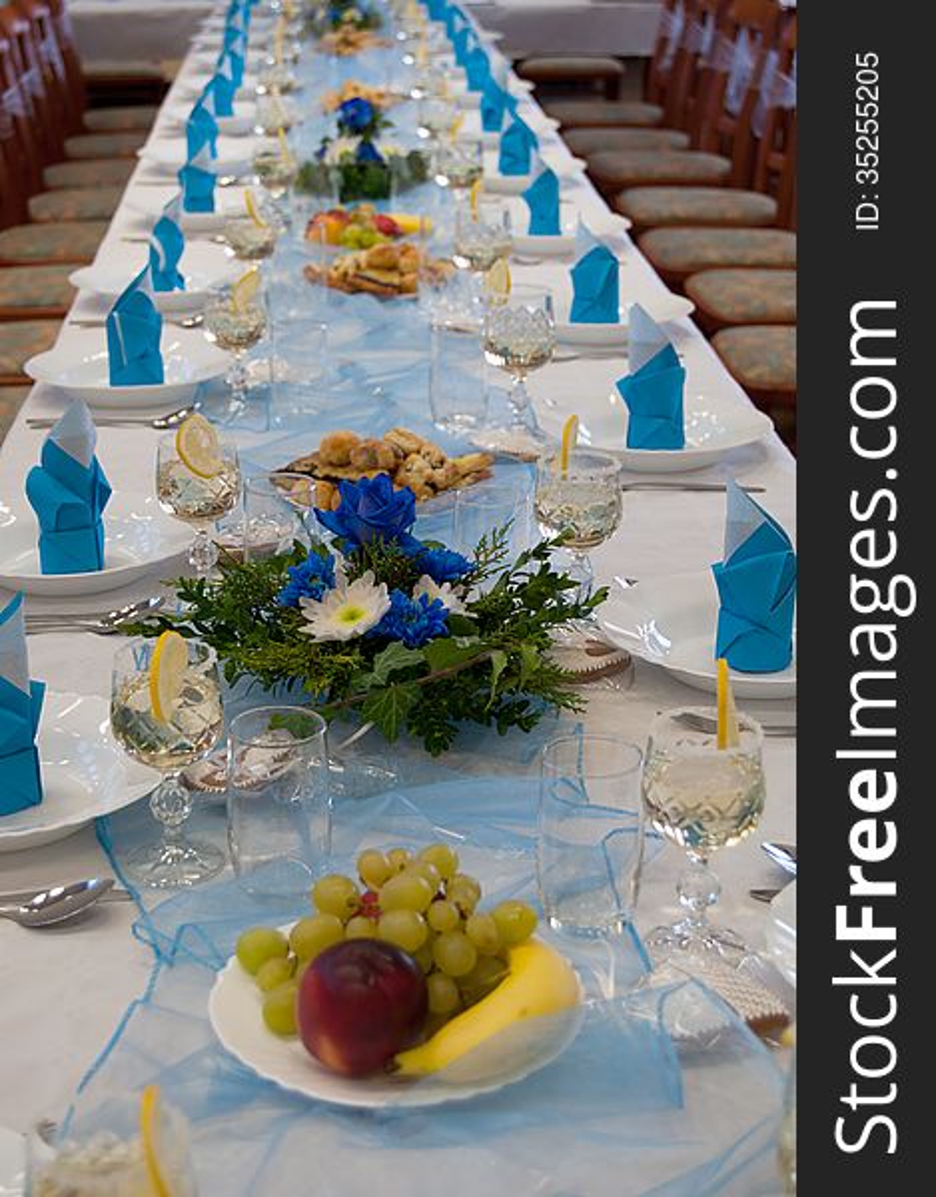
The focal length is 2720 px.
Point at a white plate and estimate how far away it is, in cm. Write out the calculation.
Position in the image: (324, 1082)
Endpoints: (212, 1026), (555, 1058)
Size in pixels = √((555 - 212)² + (1058 - 1026)²) = 344 px
True size ≈ 20.6 cm
Distance from the camera = focal length · true size / size in pixels = 2720 · 20.6 / 344 = 162.9 cm
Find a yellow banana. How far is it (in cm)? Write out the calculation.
Position in the image: (499, 1008)
Endpoints: (400, 1074), (567, 962)
Size in pixels = √((567 - 400)² + (1074 - 962)²) = 201 px
True size ≈ 12.0 cm
Distance from the camera = focal length · true size / size in pixels = 2720 · 12.0 / 201 = 162.4 cm
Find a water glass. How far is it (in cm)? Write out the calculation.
Position in the image: (589, 834)
Endpoints: (589, 737), (589, 936)
Size in pixels = 936 - 737 = 199 px
True size ≈ 13.0 cm
Distance from the camera = focal length · true size / size in pixels = 2720 · 13.0 / 199 = 177.7 cm
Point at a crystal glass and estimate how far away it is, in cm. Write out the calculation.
Position in the image: (168, 757)
Endpoints: (154, 641), (176, 886)
Size in pixels = √((176 - 154)² + (886 - 641)²) = 246 px
True size ≈ 17.1 cm
Distance from the camera = focal length · true size / size in pixels = 2720 · 17.1 / 246 = 189.1 cm
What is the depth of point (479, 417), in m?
2.92
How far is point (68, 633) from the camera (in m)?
2.31
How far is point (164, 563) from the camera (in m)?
2.44
